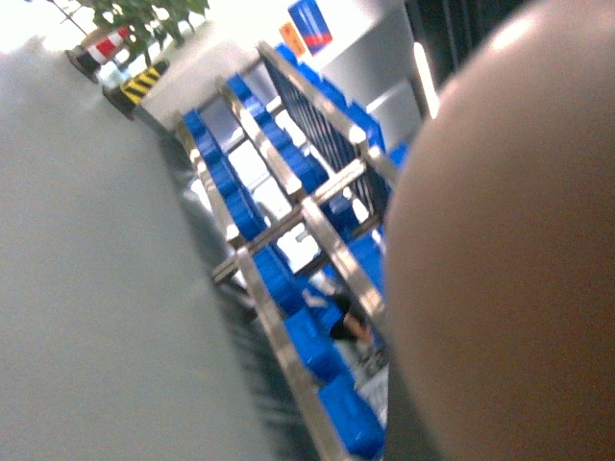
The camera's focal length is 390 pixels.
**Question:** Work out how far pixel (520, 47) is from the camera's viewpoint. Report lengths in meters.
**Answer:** 0.062m

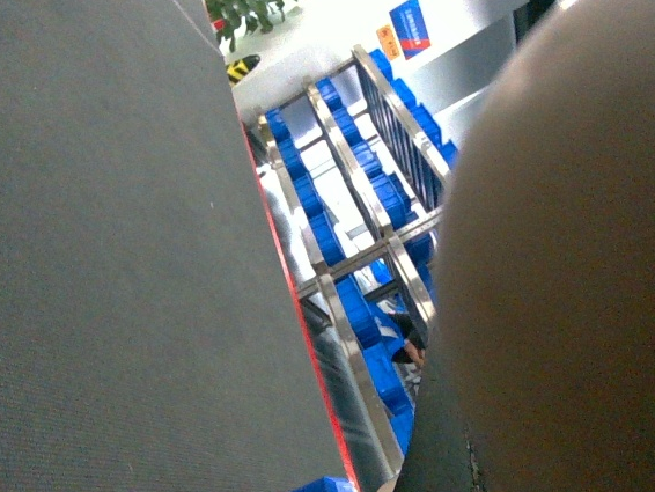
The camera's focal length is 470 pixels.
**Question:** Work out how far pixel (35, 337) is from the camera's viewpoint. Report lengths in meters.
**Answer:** 0.277m

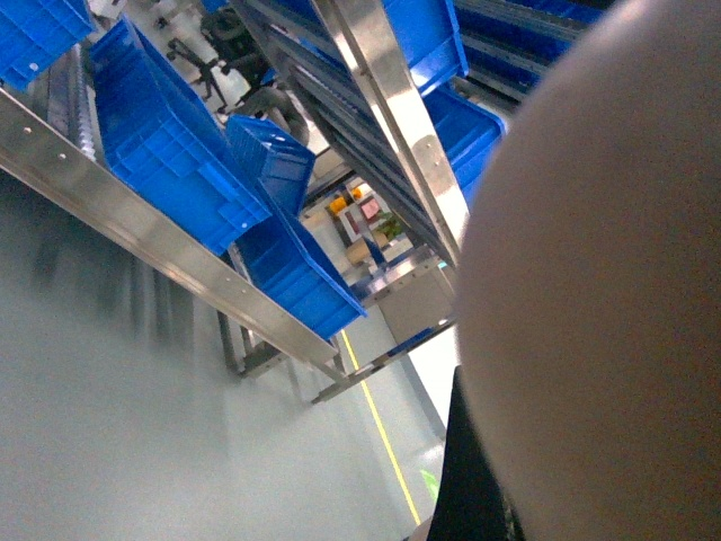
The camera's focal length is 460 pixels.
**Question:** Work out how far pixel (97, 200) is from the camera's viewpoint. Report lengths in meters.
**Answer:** 0.826m

